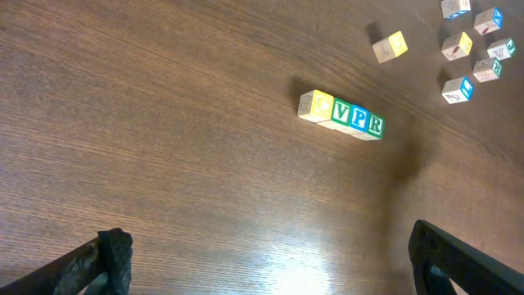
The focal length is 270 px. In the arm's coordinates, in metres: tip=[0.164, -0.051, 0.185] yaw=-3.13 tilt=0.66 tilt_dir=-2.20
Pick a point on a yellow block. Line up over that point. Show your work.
Yellow block: pixel (397, 42)
Going straight down, the gripper lands at: (181, 189)
Offset right in the image ≈ 0.294 m
Offset up in the image ≈ 0.207 m
Image right, in the arm's axes = (cos(yaw), sin(yaw)) = (cos(-3.13), sin(-3.13)) = (-1.000, -0.012)
Image up, in the arm's axes = (-sin(yaw), cos(yaw)) = (0.012, -1.000)
Move = offset right × image right + offset up × image up = 0.294 × (-1.000, -0.012) + 0.207 × (0.012, -1.000) = (-0.292, -0.211) m
Target = tip + move = (0.164, -0.051) + (-0.292, -0.211) = (-0.128, -0.262) m
Distance to move = √((-0.292)² + (-0.211)²) = 0.360 m
Lined up before the move (within 0.02 m)? 0.360 ≥ 0.02, so no
